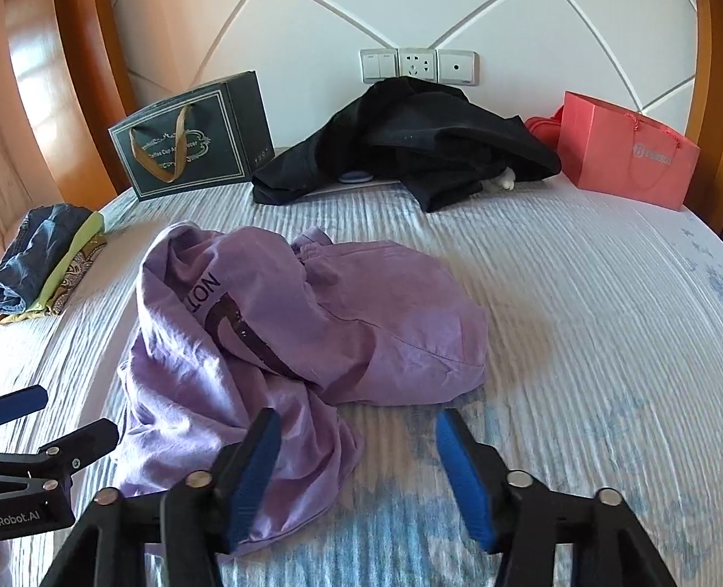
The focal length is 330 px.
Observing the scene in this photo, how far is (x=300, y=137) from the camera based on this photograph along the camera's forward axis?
2.522 feet

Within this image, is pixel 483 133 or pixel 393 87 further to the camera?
pixel 393 87

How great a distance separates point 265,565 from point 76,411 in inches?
9.96

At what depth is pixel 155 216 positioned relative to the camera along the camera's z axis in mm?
486

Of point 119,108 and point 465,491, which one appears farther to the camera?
point 119,108

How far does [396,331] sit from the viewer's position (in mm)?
223

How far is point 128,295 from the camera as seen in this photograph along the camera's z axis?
34.1cm

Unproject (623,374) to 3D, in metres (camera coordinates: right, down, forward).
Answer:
(0.222, 0.061, 0.210)

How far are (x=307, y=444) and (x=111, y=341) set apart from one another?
10.88 inches

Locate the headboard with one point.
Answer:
(466,18)

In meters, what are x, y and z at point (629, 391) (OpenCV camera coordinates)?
(0.222, 0.073, 0.199)

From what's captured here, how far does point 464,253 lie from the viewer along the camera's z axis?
32.8cm

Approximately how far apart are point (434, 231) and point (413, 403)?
0.695 feet

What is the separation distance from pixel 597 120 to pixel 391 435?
503 mm

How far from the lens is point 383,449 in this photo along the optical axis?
19.8 centimetres

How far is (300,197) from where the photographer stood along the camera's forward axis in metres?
0.436

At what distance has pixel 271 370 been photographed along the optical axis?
19.8cm

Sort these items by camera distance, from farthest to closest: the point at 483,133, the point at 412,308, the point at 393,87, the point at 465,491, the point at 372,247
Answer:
the point at 393,87, the point at 483,133, the point at 372,247, the point at 412,308, the point at 465,491
